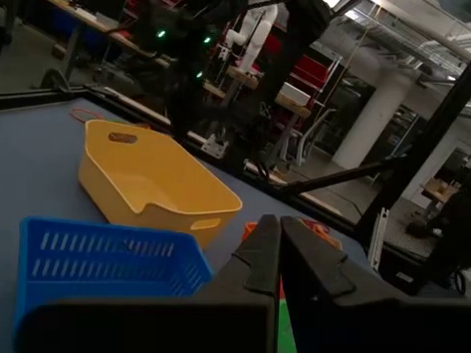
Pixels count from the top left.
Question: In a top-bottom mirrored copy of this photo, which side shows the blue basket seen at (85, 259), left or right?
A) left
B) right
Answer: A) left

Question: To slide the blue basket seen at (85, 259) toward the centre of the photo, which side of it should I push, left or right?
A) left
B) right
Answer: A) left

